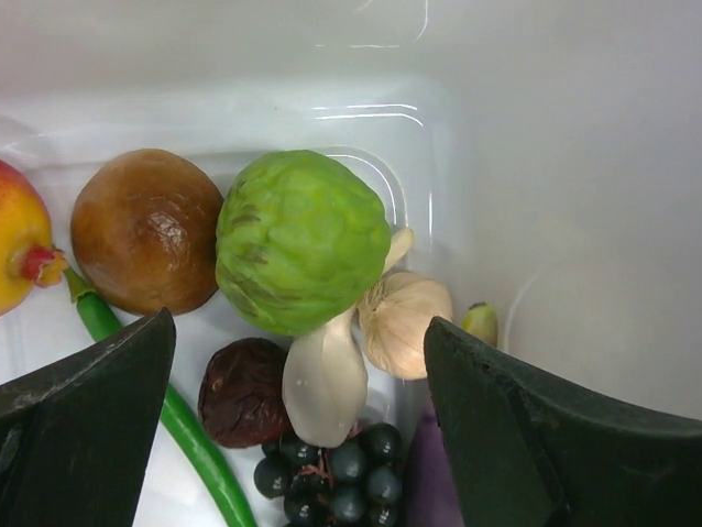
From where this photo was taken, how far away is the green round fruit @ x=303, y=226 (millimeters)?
Roughly 164mm.

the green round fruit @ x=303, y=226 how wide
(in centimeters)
Roughly 6.7cm.

